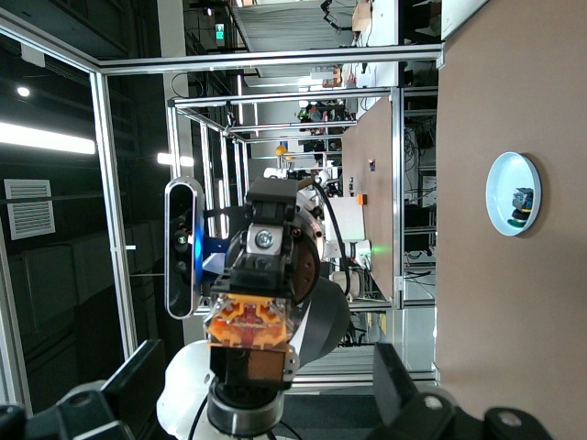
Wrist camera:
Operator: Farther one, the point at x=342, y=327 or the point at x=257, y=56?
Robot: The point at x=257, y=56.
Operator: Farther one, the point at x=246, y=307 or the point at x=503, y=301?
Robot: The point at x=503, y=301.
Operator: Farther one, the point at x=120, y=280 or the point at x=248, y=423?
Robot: The point at x=120, y=280.
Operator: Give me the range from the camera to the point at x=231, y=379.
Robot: About 6.0 in.
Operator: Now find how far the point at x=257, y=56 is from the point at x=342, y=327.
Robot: About 41.0 in.
